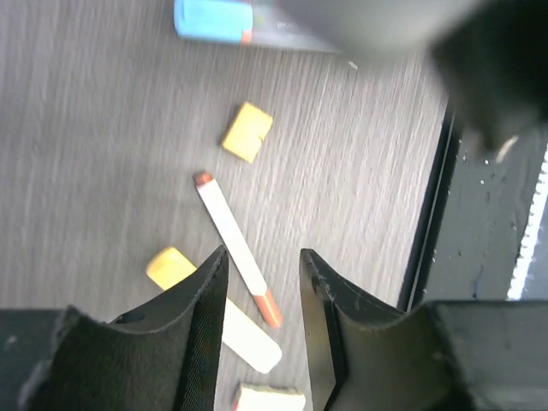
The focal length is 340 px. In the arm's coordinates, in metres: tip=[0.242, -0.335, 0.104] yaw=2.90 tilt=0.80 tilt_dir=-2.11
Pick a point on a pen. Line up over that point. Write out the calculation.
Pen: pixel (235, 244)
Where the gripper would land: (230, 219)
Gap right in the image: about 0.004 m
Gap up in the image: about -0.019 m
Image right, in the arm's axes = (cos(yaw), sin(yaw)) = (cos(2.90), sin(2.90)) = (-0.971, 0.239)
Image up, in the arm's axes = (-sin(yaw), cos(yaw)) = (-0.239, -0.971)
Move = gap right * image right + gap up * image up = 0.004 * (-0.971, 0.239) + (-0.019) * (-0.239, -0.971) = (0.001, 0.019) m
Goal = tip + move = (0.242, -0.335) + (0.001, 0.019) = (0.243, -0.316) m
Distance to move = sqrt(0.001^2 + 0.019^2) = 0.019 m
Lined up already (within 0.02 m)? 0.019 < 0.02, so yes
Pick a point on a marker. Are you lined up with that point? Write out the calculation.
Marker: pixel (171, 265)
Where the gripper would land: (230, 219)
Gap right in the image: about -0.040 m
Gap up in the image: about -0.026 m
Image right, in the arm's axes = (cos(yaw), sin(yaw)) = (cos(2.90), sin(2.90)) = (-0.971, 0.239)
Image up, in the arm's axes = (-sin(yaw), cos(yaw)) = (-0.239, -0.971)
Move = gap right * image right + gap up * image up = -0.040 * (-0.971, 0.239) + (-0.026) * (-0.239, -0.971) = (0.045, 0.016) m
Goal = tip + move = (0.242, -0.335) + (0.045, 0.016) = (0.287, -0.319) m
Distance to move = sqrt(0.045^2 + 0.016^2) = 0.048 m
Lined up (within 0.02 m)? 0.048 >= 0.02, so no
